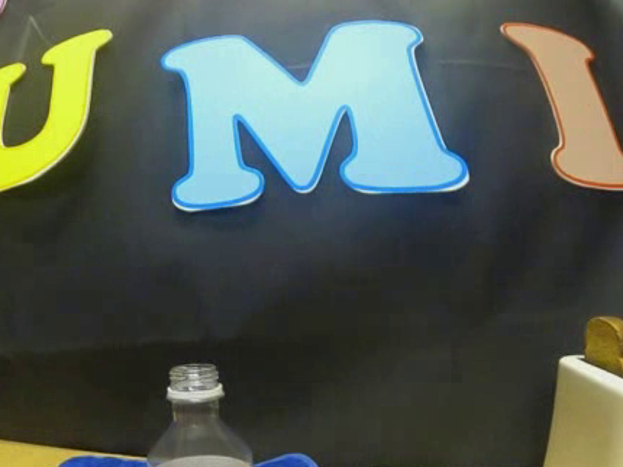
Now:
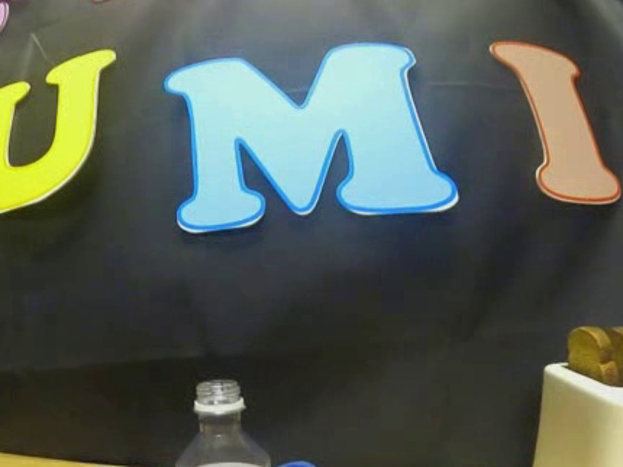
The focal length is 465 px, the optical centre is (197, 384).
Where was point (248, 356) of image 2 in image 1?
[245, 341]
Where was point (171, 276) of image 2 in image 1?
[166, 256]
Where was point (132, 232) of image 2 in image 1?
[127, 212]
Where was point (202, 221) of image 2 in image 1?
[198, 199]
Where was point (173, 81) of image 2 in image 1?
[170, 59]
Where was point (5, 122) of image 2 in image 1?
[0, 103]
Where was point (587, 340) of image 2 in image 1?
[606, 331]
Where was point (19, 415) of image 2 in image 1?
[12, 401]
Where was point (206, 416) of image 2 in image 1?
[180, 404]
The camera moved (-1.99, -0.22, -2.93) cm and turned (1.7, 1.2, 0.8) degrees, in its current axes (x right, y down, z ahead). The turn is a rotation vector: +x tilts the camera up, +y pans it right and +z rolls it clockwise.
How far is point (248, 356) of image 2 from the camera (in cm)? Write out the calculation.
Match in image 1: (245, 341)
Lens distortion: small
With the camera's turn undone = (245, 341) rotated by (-1.7, -1.2, -0.8) degrees = (235, 354)
Shift in x = 235 - 248 = -13 px
Pixels from centre = 235 - 197 = 38 px
Depth = (focal length × move right - pixels from centre × move ahead) / shift = (465 × (-1.99) - 38 × (-2.93)) / (-13) = (-925.35 - (-111.34)) / (-13) = -814.01 / (-13) = 62.6 cm
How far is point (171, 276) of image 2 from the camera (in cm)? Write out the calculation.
Match in image 1: (166, 256)
Lens distortion: too large to triangulate
Estimated depth ≈ 64.2 cm
